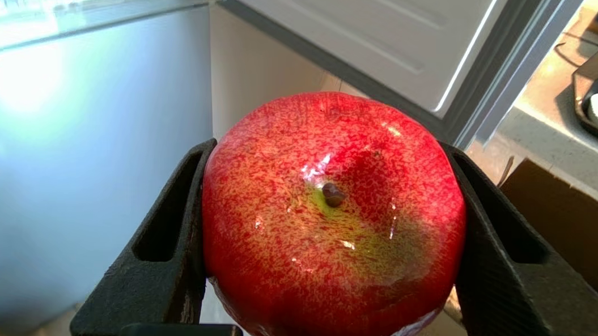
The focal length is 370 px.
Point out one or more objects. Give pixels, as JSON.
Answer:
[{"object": "glossy red apple", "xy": [333, 225]}, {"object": "open fridge door", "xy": [373, 15]}]

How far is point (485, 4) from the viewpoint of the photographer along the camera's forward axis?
0.328 metres

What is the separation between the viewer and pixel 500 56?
1.118ft

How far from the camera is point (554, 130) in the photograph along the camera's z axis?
0.410 m

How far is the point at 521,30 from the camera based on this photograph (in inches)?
12.57

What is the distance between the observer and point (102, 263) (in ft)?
3.097

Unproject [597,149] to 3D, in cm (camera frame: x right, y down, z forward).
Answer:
(32.0, -2.0, 39.1)

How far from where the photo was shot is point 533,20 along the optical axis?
31.3 centimetres

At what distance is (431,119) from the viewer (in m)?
0.422

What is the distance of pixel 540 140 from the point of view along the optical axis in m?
0.422
